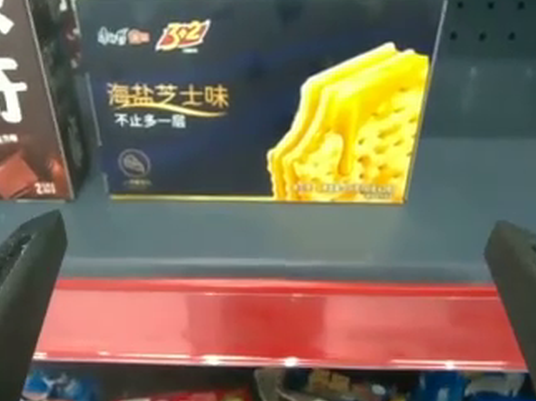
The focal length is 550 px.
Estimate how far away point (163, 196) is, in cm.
29.4
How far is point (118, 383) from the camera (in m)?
0.599
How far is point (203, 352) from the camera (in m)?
0.254
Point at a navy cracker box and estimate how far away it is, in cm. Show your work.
Pixel: (259, 75)
Edges: (89, 87), (426, 92)
Size in pixels = √((426 - 89)² + (92 - 87)²) = 337 px
True size ≈ 15.7 cm
Distance from the camera = focal length · true size / size in pixels = 550 · 15.7 / 337 = 25.6 cm
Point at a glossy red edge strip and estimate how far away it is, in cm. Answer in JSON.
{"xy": [145, 320], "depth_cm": 25.0}
